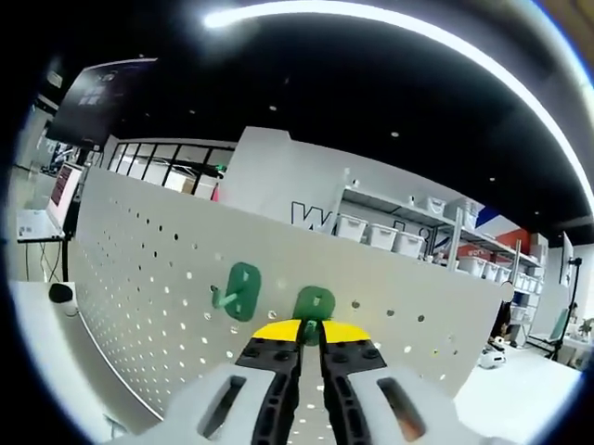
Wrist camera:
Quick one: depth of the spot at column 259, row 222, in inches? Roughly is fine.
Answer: roughly 5 in
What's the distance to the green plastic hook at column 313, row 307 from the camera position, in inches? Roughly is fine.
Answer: roughly 5 in
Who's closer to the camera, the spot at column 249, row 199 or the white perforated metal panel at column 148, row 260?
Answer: the white perforated metal panel at column 148, row 260
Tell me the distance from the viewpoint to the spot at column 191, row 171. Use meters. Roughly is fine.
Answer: roughly 3.63 m
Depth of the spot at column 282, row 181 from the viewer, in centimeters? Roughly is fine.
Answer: roughly 263 cm
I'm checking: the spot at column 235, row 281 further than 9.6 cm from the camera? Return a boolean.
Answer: true
